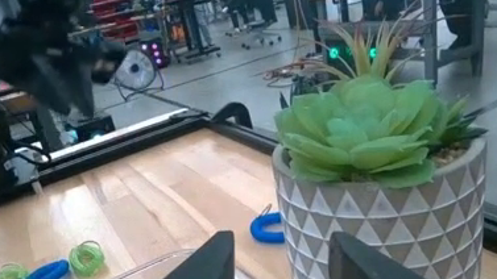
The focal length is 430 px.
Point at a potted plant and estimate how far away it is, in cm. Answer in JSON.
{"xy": [380, 154], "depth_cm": 20.9}
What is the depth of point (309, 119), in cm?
24.6
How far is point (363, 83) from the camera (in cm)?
25.6
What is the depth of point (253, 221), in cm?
44.5
